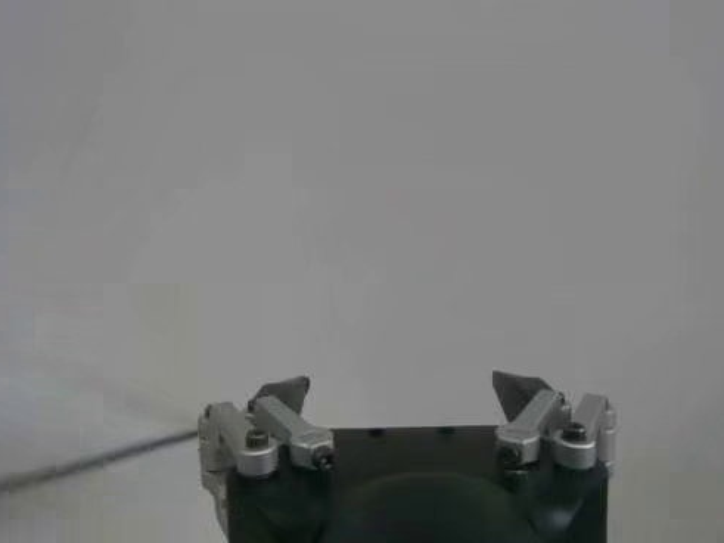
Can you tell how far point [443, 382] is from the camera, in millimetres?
Its depth is about 458 millimetres.

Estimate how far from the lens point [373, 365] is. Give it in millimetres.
Looks like 476 millimetres.

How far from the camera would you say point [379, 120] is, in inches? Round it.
Point [379, 120] sits about 17 inches away.

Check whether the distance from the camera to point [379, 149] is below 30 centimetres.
no

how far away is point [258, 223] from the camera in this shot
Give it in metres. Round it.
About 0.48 metres.

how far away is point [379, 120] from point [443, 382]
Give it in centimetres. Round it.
My estimate is 25 centimetres.

